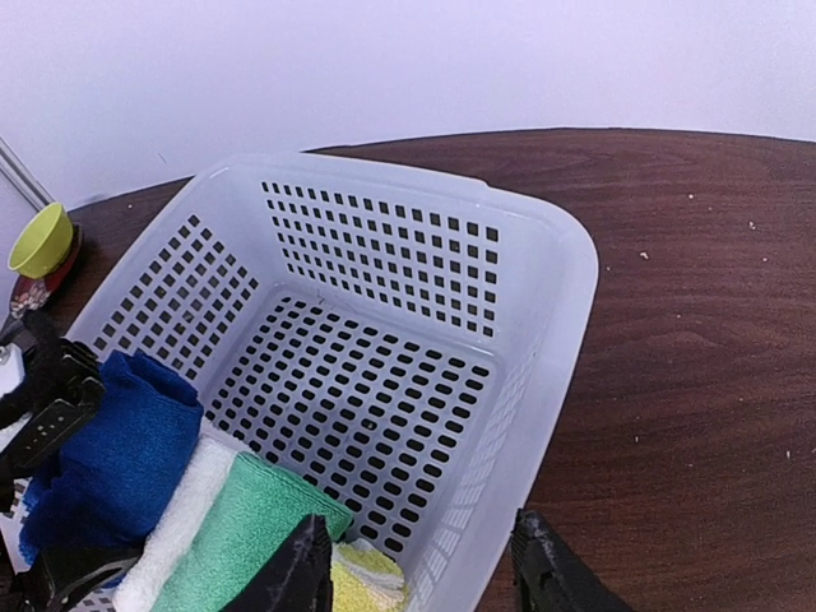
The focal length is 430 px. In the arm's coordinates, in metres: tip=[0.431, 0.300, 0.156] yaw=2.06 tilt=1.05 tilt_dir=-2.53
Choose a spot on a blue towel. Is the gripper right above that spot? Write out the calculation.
Blue towel: pixel (106, 494)
Going straight down, the gripper lands at: (447, 545)
Offset right in the picture ≈ -0.170 m
Offset up in the picture ≈ 0.011 m
Picture right, in the arm's axes = (cos(yaw), sin(yaw)) = (cos(2.06), sin(2.06)) = (-0.470, 0.883)
Picture up, in the arm's axes = (-sin(yaw), cos(yaw)) = (-0.883, -0.470)
Move = offset right × picture right + offset up × picture up = -0.170 × (-0.470, 0.883) + 0.011 × (-0.883, -0.470) = (0.070, -0.155) m
New position = tip + move = (0.431, 0.300) + (0.070, -0.155) = (0.501, 0.145) m
Distance to move = √(0.070² + (-0.155)²) = 0.170 m
Lined up (within 0.02 m)? 0.170 ≥ 0.02, so no
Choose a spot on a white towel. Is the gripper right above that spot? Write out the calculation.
White towel: pixel (205, 477)
Going straight down, the gripper lands at: (447, 545)
Offset right in the picture ≈ -0.132 m
Offset up in the picture ≈ 0.033 m
Picture right, in the arm's axes = (cos(yaw), sin(yaw)) = (cos(2.06), sin(2.06)) = (-0.470, 0.883)
Picture up, in the arm's axes = (-sin(yaw), cos(yaw)) = (-0.883, -0.470)
Move = offset right × picture right + offset up × picture up = -0.132 × (-0.470, 0.883) + 0.033 × (-0.883, -0.470) = (0.033, -0.132) m
New position = tip + move = (0.431, 0.300) + (0.033, -0.132) = (0.464, 0.168) m
Distance to move = √(0.033² + (-0.132)²) = 0.136 m
Lined up (within 0.02 m)? 0.136 ≥ 0.02, so no
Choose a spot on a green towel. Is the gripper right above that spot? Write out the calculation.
Green towel: pixel (262, 502)
Going straight down, the gripper lands at: (447, 545)
Offset right in the picture ≈ -0.097 m
Offset up in the picture ≈ 0.022 m
Picture right, in the arm's axes = (cos(yaw), sin(yaw)) = (cos(2.06), sin(2.06)) = (-0.470, 0.883)
Picture up, in the arm's axes = (-sin(yaw), cos(yaw)) = (-0.883, -0.470)
Move = offset right × picture right + offset up × picture up = -0.097 × (-0.470, 0.883) + 0.022 × (-0.883, -0.470) = (0.026, -0.096) m
New position = tip + move = (0.431, 0.300) + (0.026, -0.096) = (0.457, 0.204) m
Distance to move = √(0.026² + (-0.096)²) = 0.099 m
Lined up (within 0.02 m)? 0.099 ≥ 0.02, so no
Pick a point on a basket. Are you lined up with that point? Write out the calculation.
Basket: pixel (375, 321)
Going straight down, the gripper lands at: (447, 545)
Offset right in the picture ≈ -0.056 m
Offset up in the picture ≈ 0.154 m
Picture right, in the arm's axes = (cos(yaw), sin(yaw)) = (cos(2.06), sin(2.06)) = (-0.470, 0.883)
Picture up, in the arm's axes = (-sin(yaw), cos(yaw)) = (-0.883, -0.470)
Move = offset right × picture right + offset up × picture up = -0.056 × (-0.470, 0.883) + 0.154 × (-0.883, -0.470) = (-0.110, -0.122) m
New position = tip + move = (0.431, 0.300) + (-0.110, -0.122) = (0.321, 0.178) m
Distance to move = √((-0.110)² + (-0.122)²) = 0.164 m
Lined up (within 0.02 m)? 0.164 ≥ 0.02, so no
